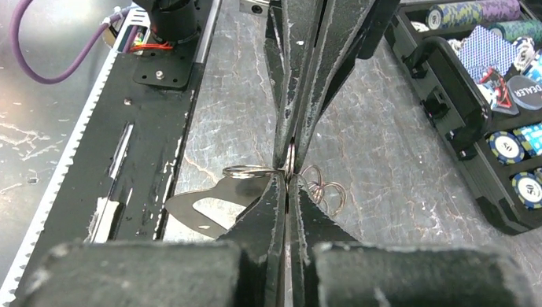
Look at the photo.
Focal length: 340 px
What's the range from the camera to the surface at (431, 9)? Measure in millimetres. 459 millimetres or so.
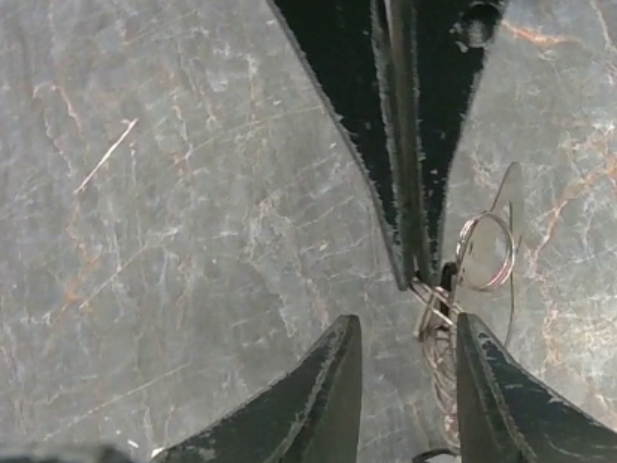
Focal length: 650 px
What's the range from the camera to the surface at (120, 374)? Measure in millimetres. 427 millimetres or so.
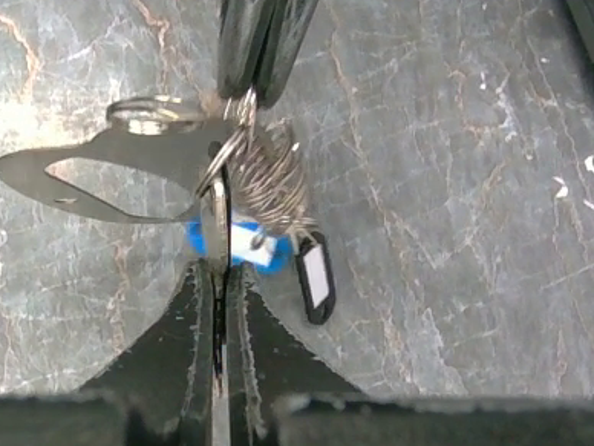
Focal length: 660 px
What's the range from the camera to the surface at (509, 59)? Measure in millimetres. 377 millimetres or so.
